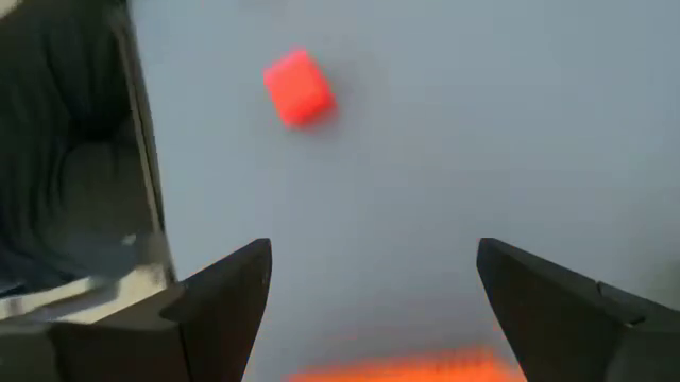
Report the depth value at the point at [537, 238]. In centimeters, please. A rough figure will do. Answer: 19
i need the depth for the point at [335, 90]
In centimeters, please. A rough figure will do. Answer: 23
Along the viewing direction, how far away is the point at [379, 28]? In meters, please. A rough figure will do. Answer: 0.22
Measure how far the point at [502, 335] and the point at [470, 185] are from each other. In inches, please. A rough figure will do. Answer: 4
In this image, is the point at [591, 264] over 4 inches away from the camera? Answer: Yep
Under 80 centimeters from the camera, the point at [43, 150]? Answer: Yep
